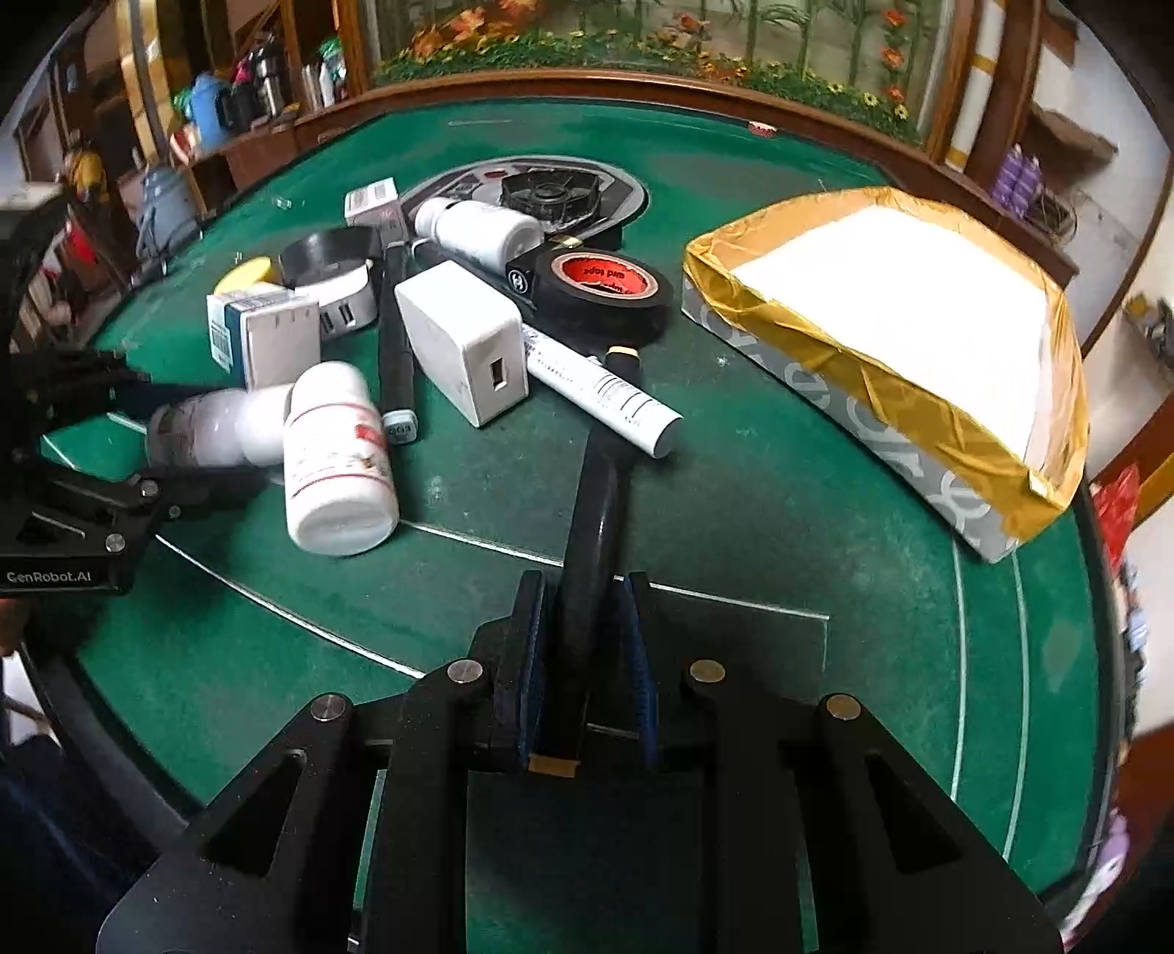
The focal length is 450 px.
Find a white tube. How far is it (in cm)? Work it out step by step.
Position in the image: (602, 388)
Edges: (583, 410), (609, 370)
Size in the image = sqrt((609 - 583)^2 + (410 - 370)^2) = 48 px
Real size ≈ 1.5 cm
Distance = focal length * real size / size in the image = 450 * 1.5 / 48 = 14.1 cm
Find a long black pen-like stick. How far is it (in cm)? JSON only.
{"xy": [599, 505], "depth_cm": 13.6}
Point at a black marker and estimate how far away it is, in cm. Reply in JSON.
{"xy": [393, 344], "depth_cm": 16.8}
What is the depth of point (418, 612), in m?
0.127
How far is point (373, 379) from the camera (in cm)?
17.9
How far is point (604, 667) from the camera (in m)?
0.120
